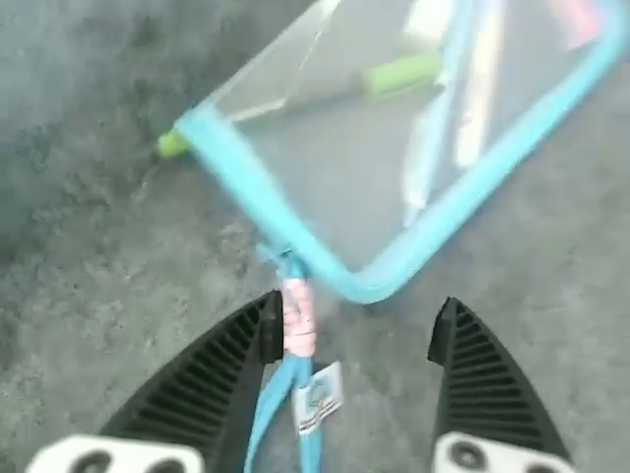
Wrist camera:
From where the picture was taken, point (259,277) is about 22.0 centimeters away.
The z-distance from the camera to point (337,36) is 22.2 centimeters.
Measured from the camera, point (482,245) is 24.0 centimeters away.
Point (375,449) has a depth from the camera of 23.2 centimeters.
Point (159,310) and point (534,19) sit about 24.7 centimeters from each other.
